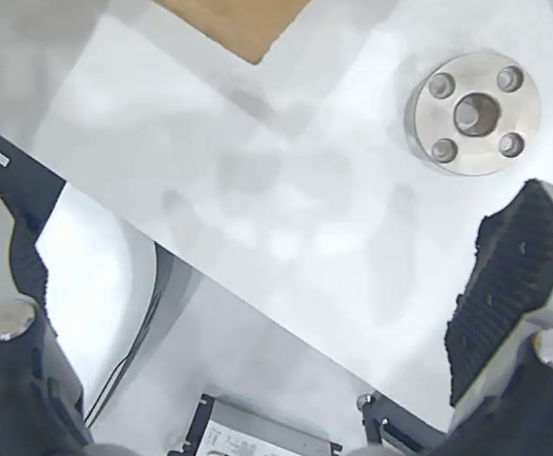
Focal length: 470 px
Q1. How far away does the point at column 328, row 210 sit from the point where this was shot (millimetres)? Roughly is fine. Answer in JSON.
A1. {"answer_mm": 252}

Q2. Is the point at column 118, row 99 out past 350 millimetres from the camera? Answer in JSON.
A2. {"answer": false}

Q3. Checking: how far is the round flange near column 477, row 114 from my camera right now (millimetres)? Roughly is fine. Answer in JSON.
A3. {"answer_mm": 230}

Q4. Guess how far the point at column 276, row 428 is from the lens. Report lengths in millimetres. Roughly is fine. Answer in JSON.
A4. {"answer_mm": 954}

